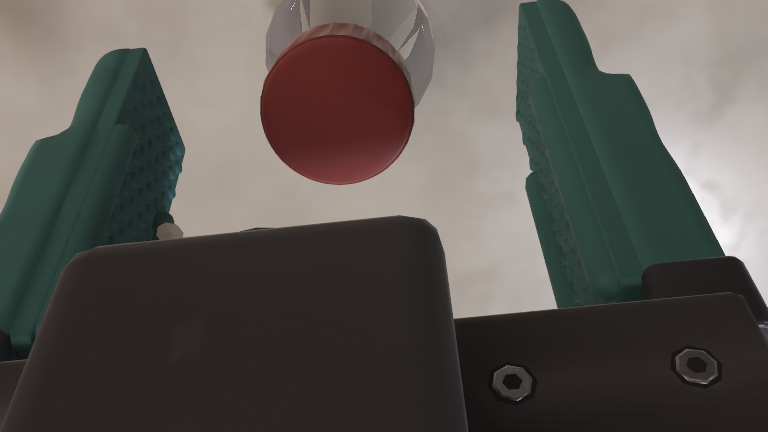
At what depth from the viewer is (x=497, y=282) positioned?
32.6cm

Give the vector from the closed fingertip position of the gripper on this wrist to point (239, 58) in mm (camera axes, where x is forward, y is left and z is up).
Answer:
(129, 48, 34)

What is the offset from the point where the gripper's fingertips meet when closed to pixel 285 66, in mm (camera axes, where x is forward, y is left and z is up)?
(-13, 10, 0)

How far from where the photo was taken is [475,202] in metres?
0.310

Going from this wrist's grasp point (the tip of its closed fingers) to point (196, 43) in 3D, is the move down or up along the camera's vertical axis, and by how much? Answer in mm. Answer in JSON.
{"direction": "up", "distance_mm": 39}

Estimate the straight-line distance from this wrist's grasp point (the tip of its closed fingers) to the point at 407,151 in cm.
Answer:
14.6

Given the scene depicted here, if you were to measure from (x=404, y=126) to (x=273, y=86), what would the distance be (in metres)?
0.028

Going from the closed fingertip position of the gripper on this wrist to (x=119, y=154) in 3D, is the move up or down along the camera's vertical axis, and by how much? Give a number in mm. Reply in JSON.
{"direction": "down", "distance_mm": 19}

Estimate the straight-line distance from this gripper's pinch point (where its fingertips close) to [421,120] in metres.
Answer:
0.142

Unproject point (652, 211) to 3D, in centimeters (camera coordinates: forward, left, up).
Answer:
(9.6, -3.7, 0.1)

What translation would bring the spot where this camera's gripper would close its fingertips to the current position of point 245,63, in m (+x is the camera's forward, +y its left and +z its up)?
(0.130, 0.046, 0.032)

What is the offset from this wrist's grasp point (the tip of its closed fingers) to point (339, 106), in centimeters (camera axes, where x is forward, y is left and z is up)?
(-1.0, 0.0, -0.7)

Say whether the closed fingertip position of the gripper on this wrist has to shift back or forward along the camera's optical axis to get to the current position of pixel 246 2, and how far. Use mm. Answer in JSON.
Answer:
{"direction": "forward", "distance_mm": 120}

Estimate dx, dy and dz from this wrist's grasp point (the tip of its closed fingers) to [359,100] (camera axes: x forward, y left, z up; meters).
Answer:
(-0.010, -0.005, -0.006)

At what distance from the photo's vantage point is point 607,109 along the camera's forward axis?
114 millimetres

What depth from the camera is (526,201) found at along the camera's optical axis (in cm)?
30.9

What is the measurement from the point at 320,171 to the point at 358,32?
0.099 ft

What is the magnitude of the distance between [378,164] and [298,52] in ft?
0.093

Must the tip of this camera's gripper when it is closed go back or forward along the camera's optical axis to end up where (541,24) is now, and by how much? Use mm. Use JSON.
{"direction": "back", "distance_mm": 19}

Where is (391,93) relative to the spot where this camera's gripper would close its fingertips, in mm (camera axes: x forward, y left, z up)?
(-11, -11, -5)
